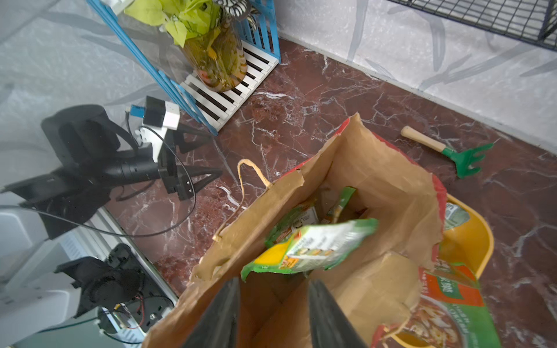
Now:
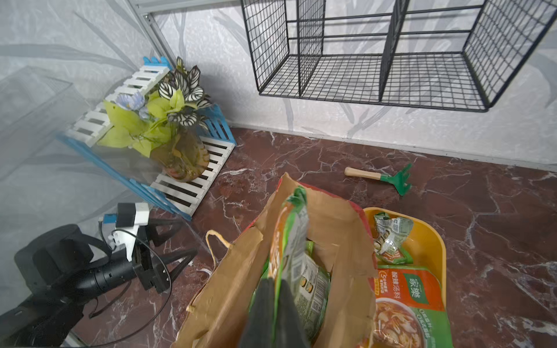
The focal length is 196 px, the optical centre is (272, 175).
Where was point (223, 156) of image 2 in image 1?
[262, 72]
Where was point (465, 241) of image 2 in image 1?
[512, 247]
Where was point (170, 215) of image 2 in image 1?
[196, 123]
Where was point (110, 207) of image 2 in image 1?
[137, 98]
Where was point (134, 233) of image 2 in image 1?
[162, 136]
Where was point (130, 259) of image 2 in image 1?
[155, 160]
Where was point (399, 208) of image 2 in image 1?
[450, 191]
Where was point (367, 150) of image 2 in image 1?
[439, 112]
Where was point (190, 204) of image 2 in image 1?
[218, 118]
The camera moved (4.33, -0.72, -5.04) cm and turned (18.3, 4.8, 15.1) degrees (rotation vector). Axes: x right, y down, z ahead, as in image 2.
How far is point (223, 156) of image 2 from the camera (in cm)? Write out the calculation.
Match in image 1: (262, 72)
Lens distortion: small, but non-square pixels can throw off triangulation
Depth ≈ 67.7 cm
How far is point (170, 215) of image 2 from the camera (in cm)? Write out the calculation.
Match in image 1: (196, 123)
Lens distortion: small
Corrected for the turn = (196, 123) rotated by (-18.3, -4.8, -15.1) degrees = (175, 209)
Shift in y = 209 - 215 = -6 px, too small to triangulate
Depth ≈ 61.2 cm
